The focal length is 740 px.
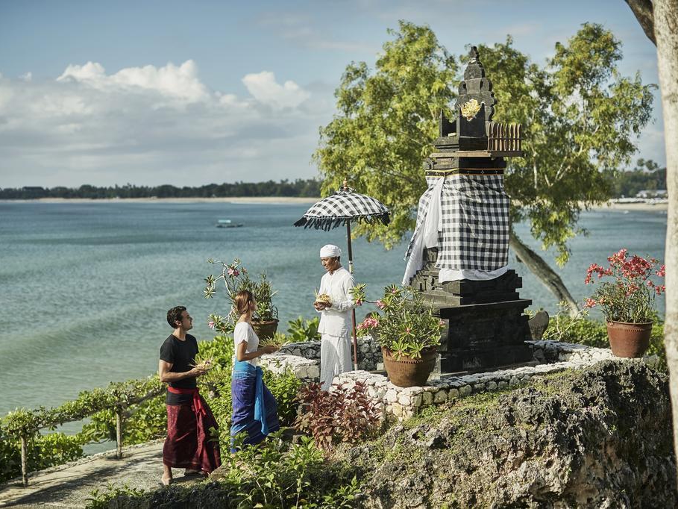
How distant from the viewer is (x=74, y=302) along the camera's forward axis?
49.9 metres

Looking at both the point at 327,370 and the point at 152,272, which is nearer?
the point at 327,370

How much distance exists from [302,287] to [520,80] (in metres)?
33.4

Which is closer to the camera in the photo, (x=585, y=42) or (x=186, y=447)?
(x=186, y=447)

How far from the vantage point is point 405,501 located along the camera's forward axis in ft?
23.5

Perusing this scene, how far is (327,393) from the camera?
8.96 metres

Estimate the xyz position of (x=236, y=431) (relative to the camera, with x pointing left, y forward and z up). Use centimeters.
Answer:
(119, 857, -205)

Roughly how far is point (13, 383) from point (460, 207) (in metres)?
23.1

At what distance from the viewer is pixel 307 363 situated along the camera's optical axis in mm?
10637

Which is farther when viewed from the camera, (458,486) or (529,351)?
(529,351)

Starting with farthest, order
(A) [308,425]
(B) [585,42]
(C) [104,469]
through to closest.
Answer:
1. (B) [585,42]
2. (C) [104,469]
3. (A) [308,425]

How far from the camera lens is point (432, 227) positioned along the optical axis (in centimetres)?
1118

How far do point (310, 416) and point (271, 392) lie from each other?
24.5 inches

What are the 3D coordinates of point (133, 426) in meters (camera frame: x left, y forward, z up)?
(3.61, 13.06, -3.03)

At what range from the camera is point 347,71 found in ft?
73.7

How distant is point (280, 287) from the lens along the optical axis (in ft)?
173

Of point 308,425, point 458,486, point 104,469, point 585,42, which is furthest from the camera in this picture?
point 585,42

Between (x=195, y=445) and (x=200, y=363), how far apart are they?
1.03 metres

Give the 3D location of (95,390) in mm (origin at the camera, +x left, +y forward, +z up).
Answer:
(3603, 10989, -2018)

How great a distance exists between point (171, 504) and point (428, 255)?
5.84 metres

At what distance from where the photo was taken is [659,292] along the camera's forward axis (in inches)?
480

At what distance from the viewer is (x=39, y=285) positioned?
5887 centimetres

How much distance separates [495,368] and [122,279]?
54.7m
